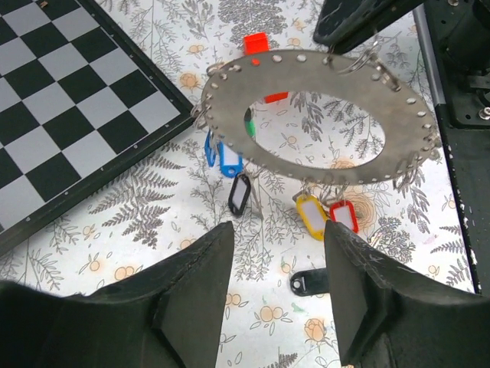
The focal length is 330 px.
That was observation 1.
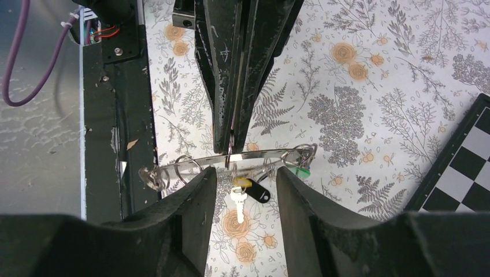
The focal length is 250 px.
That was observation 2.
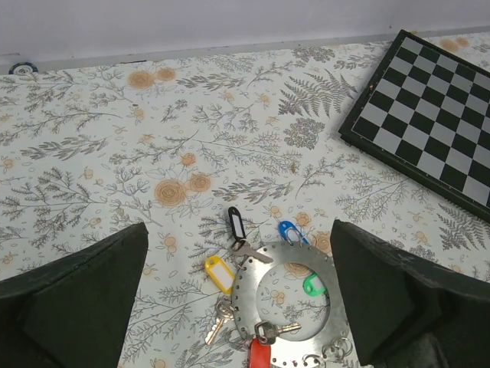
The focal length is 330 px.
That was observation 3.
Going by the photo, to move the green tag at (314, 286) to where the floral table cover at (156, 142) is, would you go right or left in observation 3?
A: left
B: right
A
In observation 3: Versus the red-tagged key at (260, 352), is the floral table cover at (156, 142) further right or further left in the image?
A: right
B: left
B
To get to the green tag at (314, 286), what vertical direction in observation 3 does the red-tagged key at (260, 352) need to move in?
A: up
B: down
A
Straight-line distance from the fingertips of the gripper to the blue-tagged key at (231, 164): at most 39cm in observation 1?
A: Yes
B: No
A
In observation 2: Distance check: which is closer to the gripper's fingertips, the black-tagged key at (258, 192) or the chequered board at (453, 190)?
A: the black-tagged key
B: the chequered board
A
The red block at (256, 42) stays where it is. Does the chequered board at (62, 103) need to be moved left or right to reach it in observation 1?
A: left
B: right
B
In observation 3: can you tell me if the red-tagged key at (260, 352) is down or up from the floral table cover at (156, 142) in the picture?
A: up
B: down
B
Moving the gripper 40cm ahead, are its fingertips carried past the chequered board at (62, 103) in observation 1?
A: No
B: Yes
B
